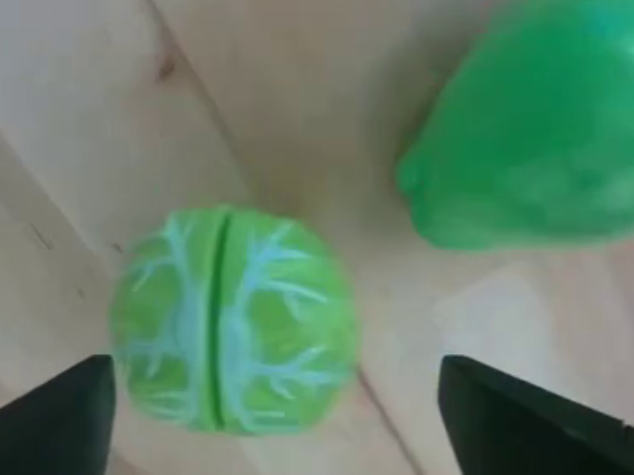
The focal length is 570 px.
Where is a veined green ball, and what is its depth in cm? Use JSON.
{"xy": [234, 320], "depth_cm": 10.1}
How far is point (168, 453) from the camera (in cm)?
16.3
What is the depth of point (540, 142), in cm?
9.1
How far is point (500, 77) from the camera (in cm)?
9.3
